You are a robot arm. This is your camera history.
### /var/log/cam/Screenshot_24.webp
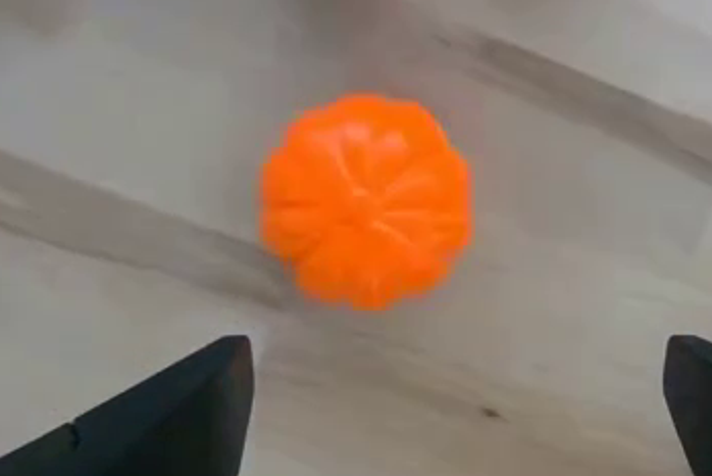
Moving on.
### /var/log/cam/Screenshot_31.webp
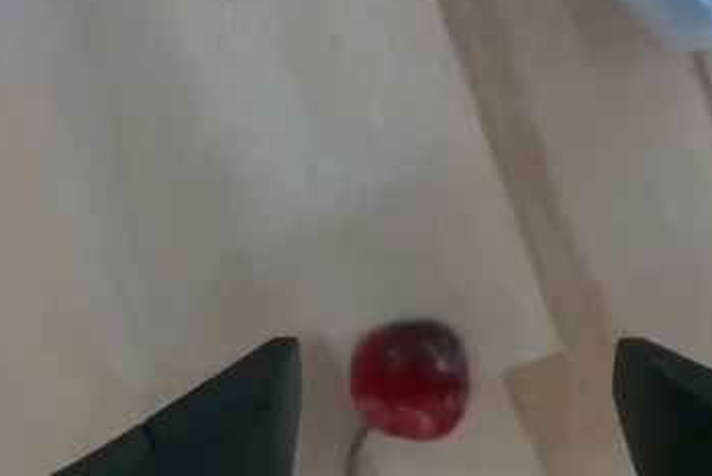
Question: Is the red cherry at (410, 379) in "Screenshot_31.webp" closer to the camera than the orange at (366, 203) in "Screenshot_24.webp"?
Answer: Yep.

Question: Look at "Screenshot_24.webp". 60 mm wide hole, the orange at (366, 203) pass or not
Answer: Yep.

